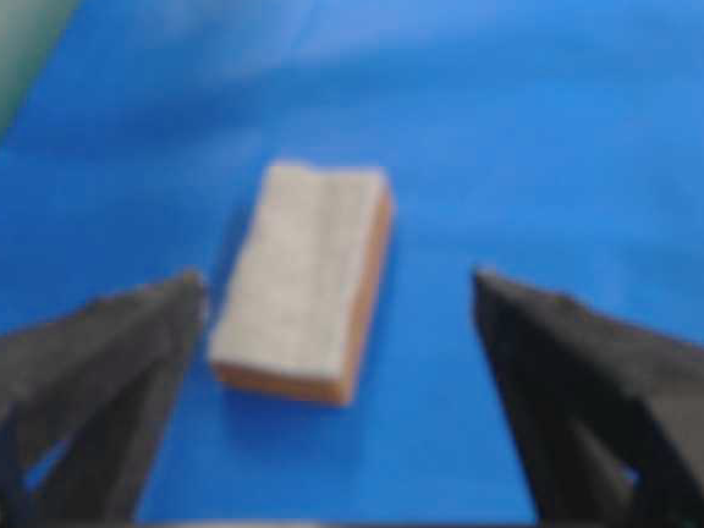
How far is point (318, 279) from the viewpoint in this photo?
0.30 metres

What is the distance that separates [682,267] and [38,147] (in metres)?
0.32

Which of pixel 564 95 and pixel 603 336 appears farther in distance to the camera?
pixel 564 95

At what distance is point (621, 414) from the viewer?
97 millimetres

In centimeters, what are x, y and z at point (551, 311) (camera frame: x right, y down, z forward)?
(3.3, 0.8, 13.0)

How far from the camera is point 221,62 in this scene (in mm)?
427

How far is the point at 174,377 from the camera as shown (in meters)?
0.15

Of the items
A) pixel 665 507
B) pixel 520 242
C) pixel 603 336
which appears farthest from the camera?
pixel 520 242

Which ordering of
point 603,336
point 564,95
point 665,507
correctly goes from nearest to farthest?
point 665,507 → point 603,336 → point 564,95

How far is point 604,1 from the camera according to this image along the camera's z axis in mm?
423

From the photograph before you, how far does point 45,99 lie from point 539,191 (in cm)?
27.1

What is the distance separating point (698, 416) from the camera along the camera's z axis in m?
0.09

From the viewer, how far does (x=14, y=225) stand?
0.38m

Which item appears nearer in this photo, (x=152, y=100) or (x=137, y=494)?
(x=137, y=494)

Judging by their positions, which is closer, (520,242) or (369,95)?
(520,242)

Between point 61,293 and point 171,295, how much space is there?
22.8cm

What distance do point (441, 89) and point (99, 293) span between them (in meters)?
0.20

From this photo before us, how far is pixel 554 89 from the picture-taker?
0.39 m

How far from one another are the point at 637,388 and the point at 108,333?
0.248 feet

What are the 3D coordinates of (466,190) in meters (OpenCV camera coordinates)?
(0.053, -0.034, 0.360)

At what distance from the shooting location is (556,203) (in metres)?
0.35

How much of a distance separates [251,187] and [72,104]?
0.405 feet

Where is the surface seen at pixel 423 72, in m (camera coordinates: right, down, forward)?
(0.037, -0.100, 0.407)
